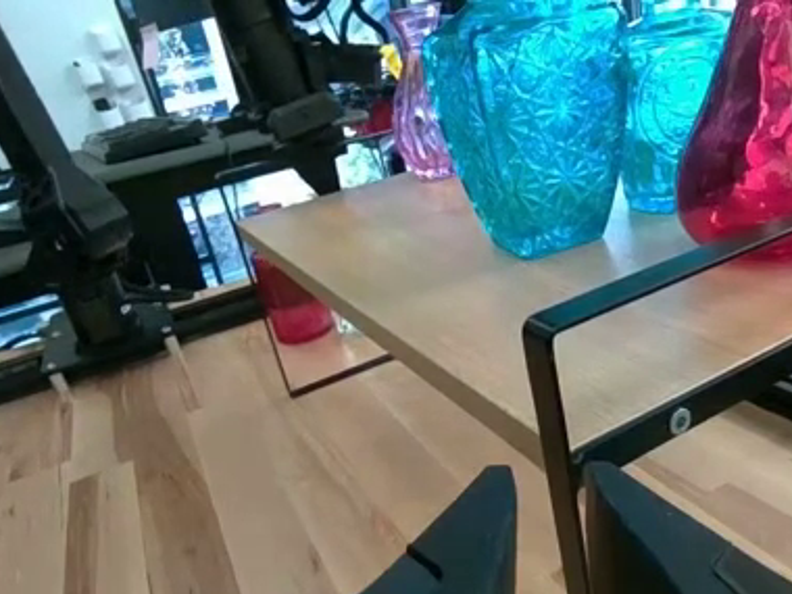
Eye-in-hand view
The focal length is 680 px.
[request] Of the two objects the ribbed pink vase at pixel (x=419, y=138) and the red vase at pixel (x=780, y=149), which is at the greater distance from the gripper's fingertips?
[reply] the ribbed pink vase
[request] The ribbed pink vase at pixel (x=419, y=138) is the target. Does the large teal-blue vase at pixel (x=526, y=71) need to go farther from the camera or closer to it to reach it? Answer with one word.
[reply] farther
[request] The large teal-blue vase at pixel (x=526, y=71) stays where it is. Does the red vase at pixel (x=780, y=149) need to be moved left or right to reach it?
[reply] left
